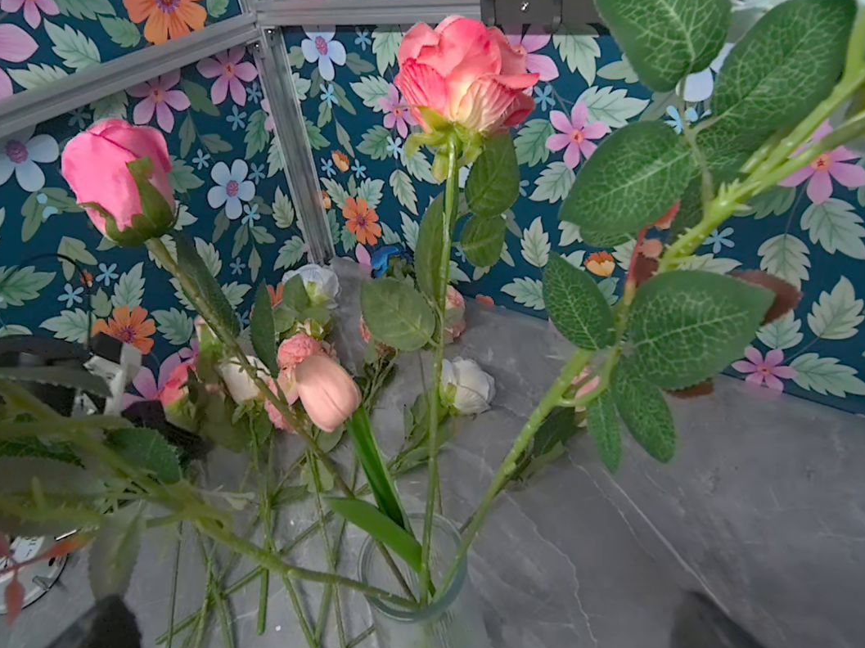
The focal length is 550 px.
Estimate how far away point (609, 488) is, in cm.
57.3
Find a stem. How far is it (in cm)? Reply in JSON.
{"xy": [452, 148], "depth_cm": 29.9}
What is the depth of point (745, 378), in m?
0.66
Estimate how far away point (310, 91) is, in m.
0.86
